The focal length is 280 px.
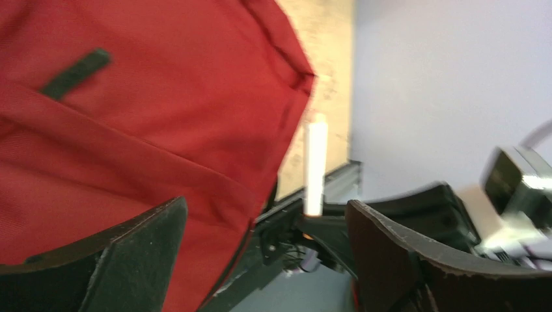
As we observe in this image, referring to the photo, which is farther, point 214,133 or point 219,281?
point 219,281

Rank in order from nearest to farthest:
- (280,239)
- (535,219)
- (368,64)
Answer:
(535,219), (280,239), (368,64)

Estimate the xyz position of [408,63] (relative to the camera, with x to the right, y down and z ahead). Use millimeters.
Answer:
(286, -208, 619)

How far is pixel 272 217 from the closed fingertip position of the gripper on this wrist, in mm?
351

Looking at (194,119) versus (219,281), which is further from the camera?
(219,281)

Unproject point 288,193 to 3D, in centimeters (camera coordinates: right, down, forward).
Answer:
(1.7, 6.8, 52.7)

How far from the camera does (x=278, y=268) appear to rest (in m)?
0.530

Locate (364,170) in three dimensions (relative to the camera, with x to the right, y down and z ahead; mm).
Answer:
(227, 36, 753)

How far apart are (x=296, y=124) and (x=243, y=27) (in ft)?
0.444

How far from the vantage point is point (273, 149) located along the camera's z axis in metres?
0.326

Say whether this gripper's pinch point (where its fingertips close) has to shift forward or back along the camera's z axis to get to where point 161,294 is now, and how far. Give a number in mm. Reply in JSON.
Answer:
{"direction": "back", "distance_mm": 32}

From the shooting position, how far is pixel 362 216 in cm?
11.9

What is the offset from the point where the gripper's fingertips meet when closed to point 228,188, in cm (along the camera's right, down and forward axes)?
(-4.0, 0.4, 10.8)

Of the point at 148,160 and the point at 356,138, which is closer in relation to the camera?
the point at 148,160

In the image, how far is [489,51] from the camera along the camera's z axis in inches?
20.77

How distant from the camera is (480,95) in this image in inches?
21.78

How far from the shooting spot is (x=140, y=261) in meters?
0.098

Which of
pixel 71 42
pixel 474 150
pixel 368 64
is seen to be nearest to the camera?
pixel 71 42

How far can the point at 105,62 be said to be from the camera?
0.175 metres

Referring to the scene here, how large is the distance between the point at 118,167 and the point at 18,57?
80mm

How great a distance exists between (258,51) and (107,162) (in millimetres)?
193

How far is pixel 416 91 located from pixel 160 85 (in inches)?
22.70

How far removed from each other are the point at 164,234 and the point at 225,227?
7.63 inches

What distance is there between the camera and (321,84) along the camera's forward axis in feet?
1.835

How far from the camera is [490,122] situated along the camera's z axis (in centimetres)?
55.4

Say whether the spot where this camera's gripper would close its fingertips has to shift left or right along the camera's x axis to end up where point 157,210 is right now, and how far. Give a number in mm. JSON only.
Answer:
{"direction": "left", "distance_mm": 44}

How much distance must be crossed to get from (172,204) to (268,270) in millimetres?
419
